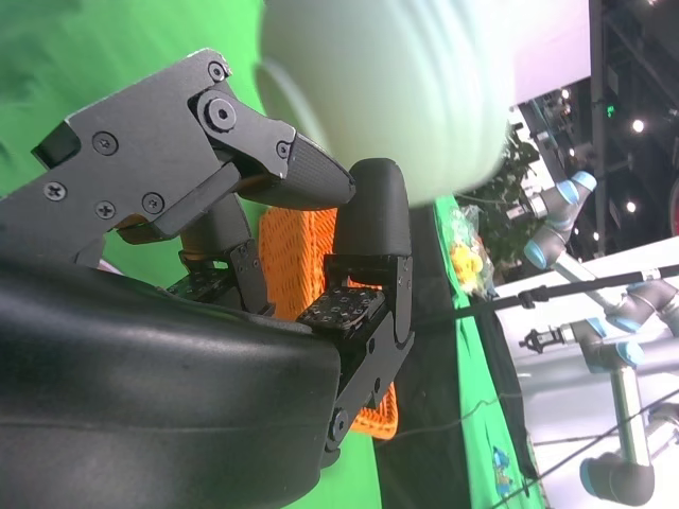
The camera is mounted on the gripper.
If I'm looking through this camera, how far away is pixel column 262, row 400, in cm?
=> Somewhere near 8.3 centimeters.
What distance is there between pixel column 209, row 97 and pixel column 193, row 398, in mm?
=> Approximately 69 millimeters.
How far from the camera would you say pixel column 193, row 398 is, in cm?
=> It's roughly 7.1 centimeters from the lens.
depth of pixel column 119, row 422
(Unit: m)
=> Approximately 0.063 meters.
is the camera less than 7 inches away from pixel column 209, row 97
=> yep
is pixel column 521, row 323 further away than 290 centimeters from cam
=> nope
